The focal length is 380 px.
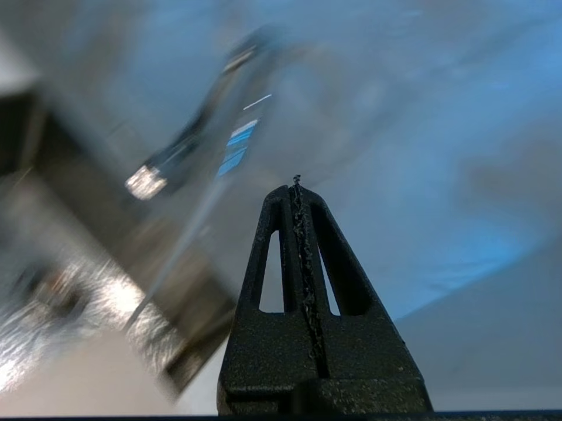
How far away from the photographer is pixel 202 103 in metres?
0.610

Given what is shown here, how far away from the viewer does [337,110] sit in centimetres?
54.2

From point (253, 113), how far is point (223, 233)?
202mm

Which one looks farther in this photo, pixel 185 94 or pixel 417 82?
pixel 185 94

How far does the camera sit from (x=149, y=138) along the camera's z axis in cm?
66.1

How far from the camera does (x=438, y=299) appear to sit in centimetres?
55.6

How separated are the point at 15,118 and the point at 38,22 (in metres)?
0.187

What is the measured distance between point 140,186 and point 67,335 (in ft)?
0.880

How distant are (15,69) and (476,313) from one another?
2.447 ft

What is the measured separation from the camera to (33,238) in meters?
0.646

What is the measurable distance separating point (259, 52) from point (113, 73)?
28.4 centimetres

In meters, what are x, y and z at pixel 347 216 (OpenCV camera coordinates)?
(0.102, 0.009, 0.598)

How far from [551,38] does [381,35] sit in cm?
17.9

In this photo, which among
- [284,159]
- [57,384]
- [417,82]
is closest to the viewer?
[57,384]

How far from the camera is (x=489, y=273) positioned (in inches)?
20.73

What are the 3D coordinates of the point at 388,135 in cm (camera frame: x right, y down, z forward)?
(14.6, -10.3, 53.0)

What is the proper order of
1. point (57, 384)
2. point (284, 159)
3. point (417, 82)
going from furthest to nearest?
point (284, 159), point (417, 82), point (57, 384)

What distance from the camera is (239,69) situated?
0.571 meters

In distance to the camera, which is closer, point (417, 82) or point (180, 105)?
point (417, 82)

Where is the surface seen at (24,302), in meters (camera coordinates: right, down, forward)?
(-0.416, 0.148, 0.580)

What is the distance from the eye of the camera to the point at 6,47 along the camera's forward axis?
581 millimetres

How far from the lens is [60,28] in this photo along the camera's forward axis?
0.648 metres

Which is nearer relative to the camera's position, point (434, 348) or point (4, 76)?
point (434, 348)
